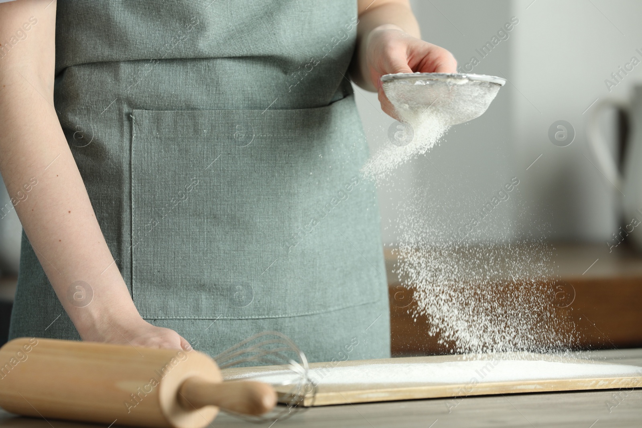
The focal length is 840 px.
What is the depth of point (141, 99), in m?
0.78
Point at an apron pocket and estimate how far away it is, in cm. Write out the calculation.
Location: (252, 213)
Opposite edges: (131, 205), (377, 219)
Size in pixels = sqrt((377 - 131)^2 + (219 - 205)^2) = 246 px
Real size: about 23.2 cm
Depth = focal length * real size / size in pixels = 840 * 23.2 / 246 = 79.2 cm
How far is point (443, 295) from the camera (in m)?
0.81
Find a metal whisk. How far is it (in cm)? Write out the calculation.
Location: (273, 357)
Opposite edges: (244, 340), (302, 402)
Size in pixels = sqrt((302 - 244)^2 + (402 - 340)^2) = 85 px
Real size: about 7.5 cm
Depth = focal length * real size / size in pixels = 840 * 7.5 / 85 = 74.1 cm
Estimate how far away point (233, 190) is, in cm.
78.4
